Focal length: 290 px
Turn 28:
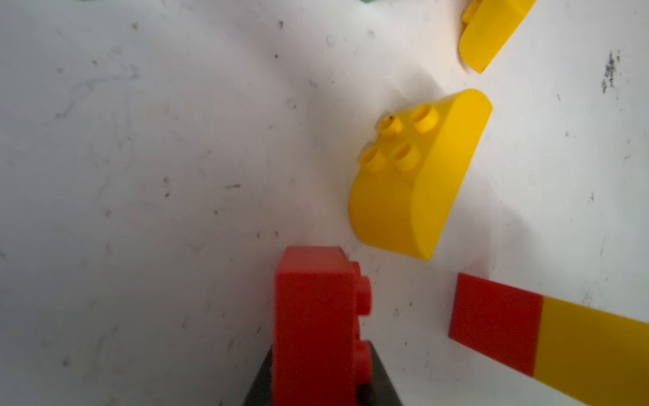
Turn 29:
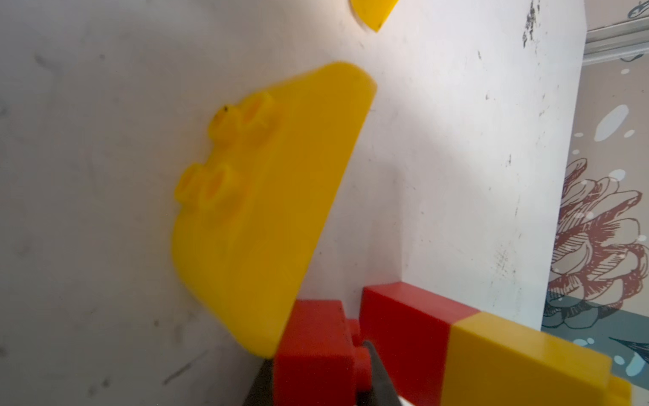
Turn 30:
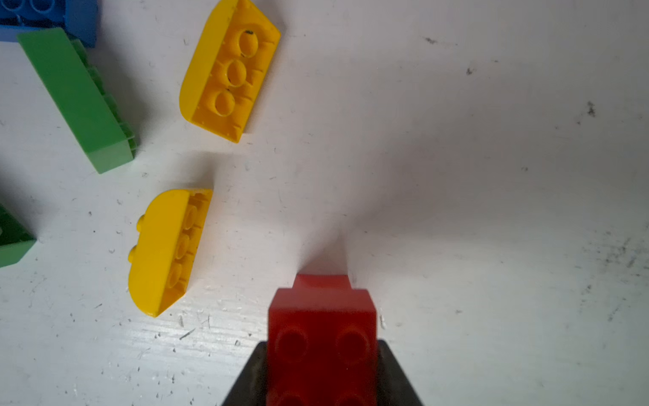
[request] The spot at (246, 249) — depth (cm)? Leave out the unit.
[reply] 17.8
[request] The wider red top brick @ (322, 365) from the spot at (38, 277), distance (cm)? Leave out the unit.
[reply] 20.3
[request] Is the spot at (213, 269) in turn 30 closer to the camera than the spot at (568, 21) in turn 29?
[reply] yes
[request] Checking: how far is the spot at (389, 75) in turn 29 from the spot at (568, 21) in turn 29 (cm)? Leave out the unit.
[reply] 42.8
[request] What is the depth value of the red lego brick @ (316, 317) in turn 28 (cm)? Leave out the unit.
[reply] 6.9
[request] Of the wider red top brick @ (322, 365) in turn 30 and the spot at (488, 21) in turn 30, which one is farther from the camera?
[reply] spot at (488, 21) in turn 30
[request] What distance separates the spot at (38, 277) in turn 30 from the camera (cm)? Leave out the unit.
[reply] 17.8
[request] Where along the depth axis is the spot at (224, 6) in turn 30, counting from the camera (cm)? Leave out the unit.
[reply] 13.7
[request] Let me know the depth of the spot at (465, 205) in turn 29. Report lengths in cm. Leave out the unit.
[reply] 19.7
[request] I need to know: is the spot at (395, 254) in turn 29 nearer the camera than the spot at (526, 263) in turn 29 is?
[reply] yes
